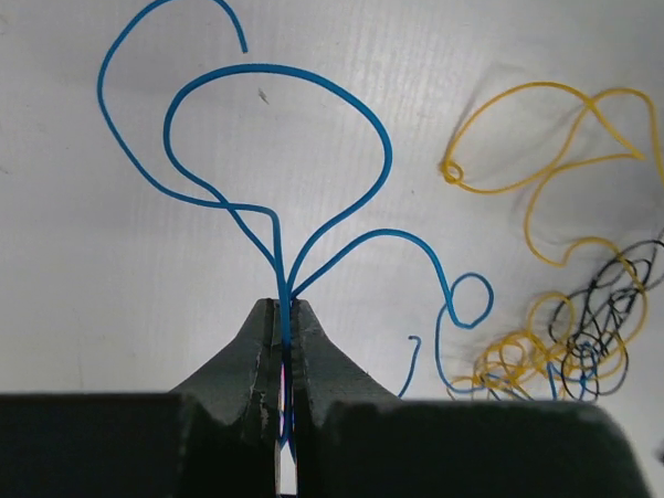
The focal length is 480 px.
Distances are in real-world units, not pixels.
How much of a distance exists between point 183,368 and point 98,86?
16.0 cm

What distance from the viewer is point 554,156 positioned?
243 mm

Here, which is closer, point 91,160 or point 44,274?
point 91,160

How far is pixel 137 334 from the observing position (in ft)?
0.86

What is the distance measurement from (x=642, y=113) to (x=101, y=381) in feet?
1.05

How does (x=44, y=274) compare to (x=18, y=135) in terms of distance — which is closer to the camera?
(x=18, y=135)

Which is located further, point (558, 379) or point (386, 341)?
point (558, 379)

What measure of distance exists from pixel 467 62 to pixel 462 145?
0.122ft

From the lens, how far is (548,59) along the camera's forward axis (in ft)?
0.72

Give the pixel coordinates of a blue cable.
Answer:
[284,277]

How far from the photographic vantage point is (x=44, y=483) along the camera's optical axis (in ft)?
0.09

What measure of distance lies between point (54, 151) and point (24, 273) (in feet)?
0.23

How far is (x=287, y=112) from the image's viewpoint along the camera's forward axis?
21.7cm

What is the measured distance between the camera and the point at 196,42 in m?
0.20

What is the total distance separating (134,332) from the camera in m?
0.26

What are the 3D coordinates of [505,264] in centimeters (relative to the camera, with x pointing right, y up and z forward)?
(9.3, -0.8, 26.8)

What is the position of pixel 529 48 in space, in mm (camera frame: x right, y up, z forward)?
(87, 89, 218)

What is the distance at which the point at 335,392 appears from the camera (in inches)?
3.05
